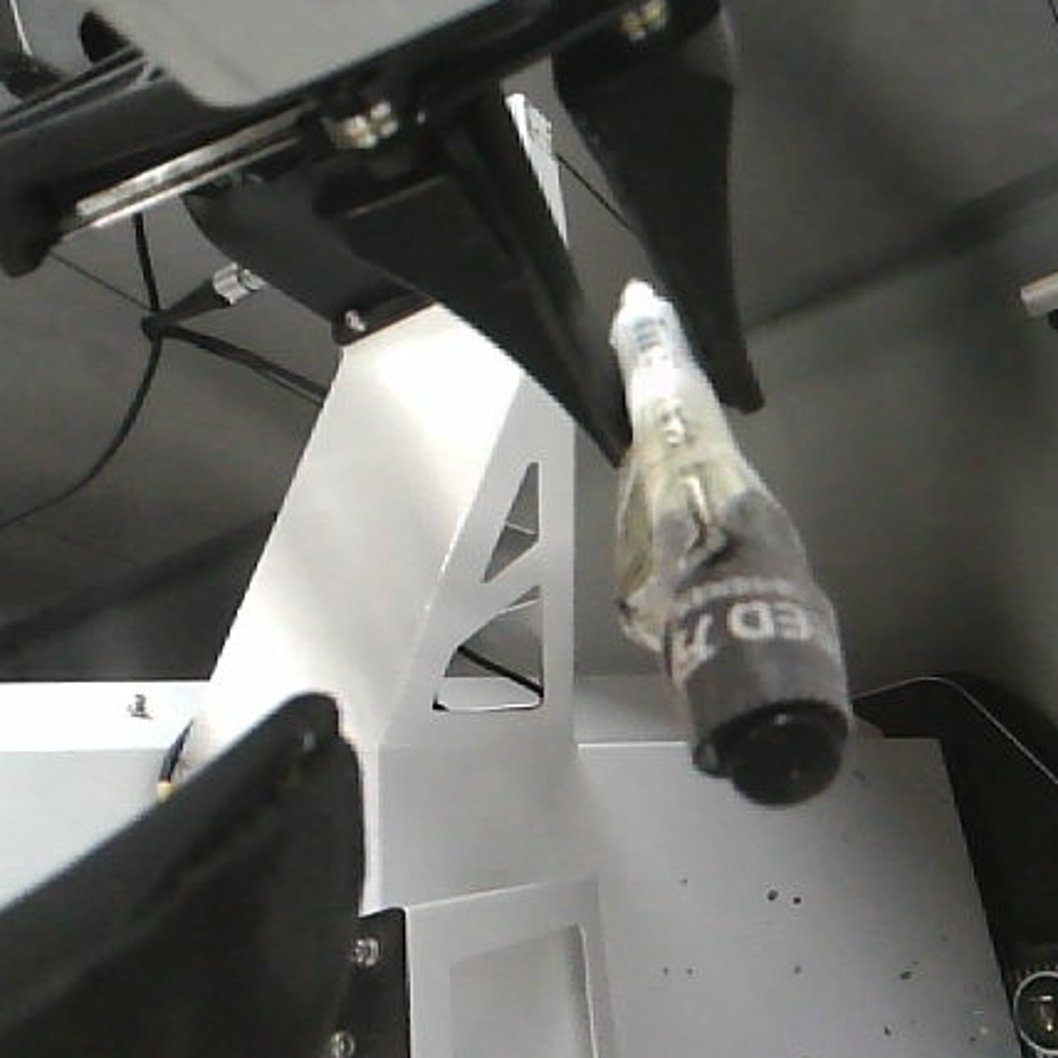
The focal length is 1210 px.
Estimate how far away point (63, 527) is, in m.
1.54
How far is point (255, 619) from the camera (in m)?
0.55
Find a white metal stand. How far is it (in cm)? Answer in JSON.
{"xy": [488, 592], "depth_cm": 52.3}
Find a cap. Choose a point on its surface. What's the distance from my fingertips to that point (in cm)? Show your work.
Where the fingertips would meet: at (730, 773), depth ≈ 11.7 cm
Cap: at (774, 752), depth ≈ 12.7 cm
Ahead = object depth − fingertip depth = 12.7 − 11.7 = 1.0 cm
Right of the fingertips ≈ 0.5 cm
Down from the fingertips ≈ 0.1 cm
Total distance = √(ahead² + right² + down²) = √(1.0² + 0.5² + 0.1²) = 1.1 cm
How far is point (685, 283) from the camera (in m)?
0.19
